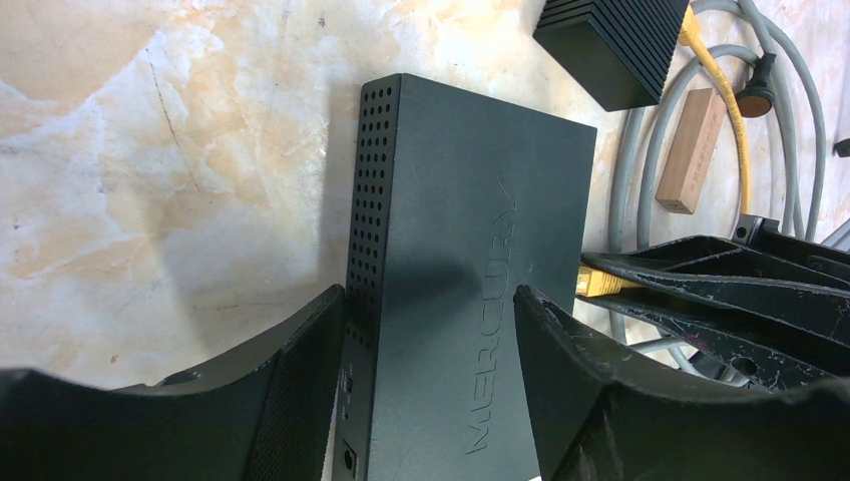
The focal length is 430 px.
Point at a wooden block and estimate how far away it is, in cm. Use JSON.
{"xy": [704, 112], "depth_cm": 26.2}
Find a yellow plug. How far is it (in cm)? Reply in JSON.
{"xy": [597, 283], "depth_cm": 21.5}
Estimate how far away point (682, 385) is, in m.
0.07
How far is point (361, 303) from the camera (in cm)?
14.2
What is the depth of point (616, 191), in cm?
23.7
